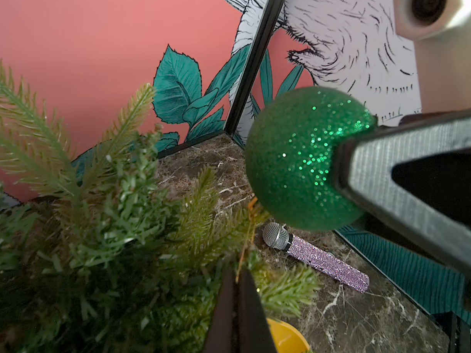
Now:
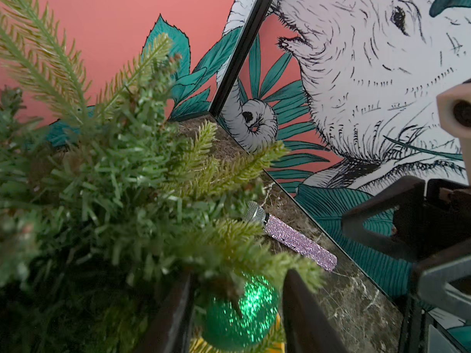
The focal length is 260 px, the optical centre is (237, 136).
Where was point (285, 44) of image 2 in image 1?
[296, 57]
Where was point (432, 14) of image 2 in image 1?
hidden
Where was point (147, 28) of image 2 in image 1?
[156, 59]
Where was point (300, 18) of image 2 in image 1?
[309, 29]
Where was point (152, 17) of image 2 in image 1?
[161, 48]
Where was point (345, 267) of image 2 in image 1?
[379, 286]
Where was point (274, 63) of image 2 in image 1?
[286, 76]
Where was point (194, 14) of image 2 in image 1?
[201, 39]
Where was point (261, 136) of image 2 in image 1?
hidden
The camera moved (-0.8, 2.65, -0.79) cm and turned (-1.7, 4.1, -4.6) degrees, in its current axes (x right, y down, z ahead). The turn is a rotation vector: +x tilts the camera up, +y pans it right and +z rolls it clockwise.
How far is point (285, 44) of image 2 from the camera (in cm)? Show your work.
Match in image 1: (296, 57)
Lens distortion: small, but non-square pixels can throw off triangulation
Estimated depth ≈ 71.3 cm
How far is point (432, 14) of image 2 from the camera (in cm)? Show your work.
Match in image 1: hidden, so can't triangulate
Estimated depth ≈ 50.5 cm
